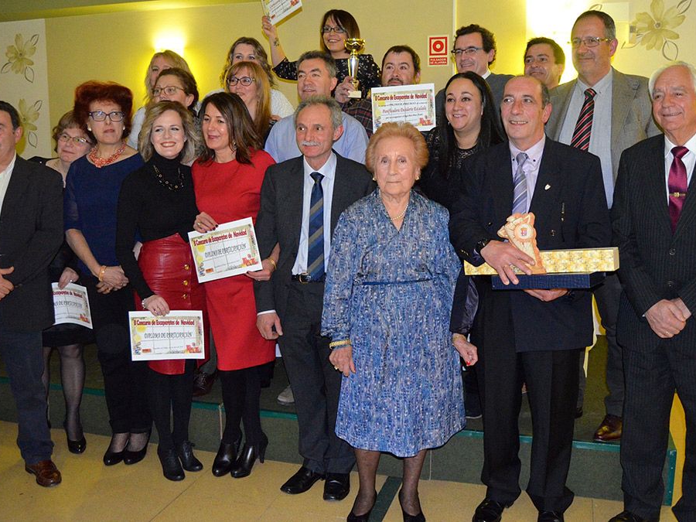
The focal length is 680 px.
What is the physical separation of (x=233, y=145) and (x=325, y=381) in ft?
4.10

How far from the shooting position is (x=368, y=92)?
4.52 meters

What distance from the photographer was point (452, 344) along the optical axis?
9.46 feet

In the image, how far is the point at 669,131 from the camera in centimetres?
275

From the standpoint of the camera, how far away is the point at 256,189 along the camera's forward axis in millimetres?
3391

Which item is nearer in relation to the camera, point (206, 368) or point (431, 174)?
point (431, 174)

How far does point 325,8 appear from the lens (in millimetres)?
6268

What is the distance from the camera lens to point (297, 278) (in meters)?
3.23

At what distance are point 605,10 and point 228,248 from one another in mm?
3834

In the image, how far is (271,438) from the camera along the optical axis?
3742 millimetres

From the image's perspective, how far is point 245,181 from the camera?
337cm

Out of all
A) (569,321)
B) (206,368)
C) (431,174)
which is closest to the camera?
(569,321)

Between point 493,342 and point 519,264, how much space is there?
0.46m

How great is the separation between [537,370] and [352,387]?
0.78 m

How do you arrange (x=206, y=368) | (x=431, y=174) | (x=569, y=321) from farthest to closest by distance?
(x=206, y=368) > (x=431, y=174) > (x=569, y=321)

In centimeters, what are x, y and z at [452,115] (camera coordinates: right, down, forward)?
(48, -67, 313)

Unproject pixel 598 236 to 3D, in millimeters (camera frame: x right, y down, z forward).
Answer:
(1008, -99, 2729)

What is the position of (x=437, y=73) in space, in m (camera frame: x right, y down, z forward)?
(0.79, -1.65, 5.99)

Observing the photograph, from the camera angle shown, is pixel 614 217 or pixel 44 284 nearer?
pixel 614 217

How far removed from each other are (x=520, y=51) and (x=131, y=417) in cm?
413

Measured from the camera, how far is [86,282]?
3642 millimetres

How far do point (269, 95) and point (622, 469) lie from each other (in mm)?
2697
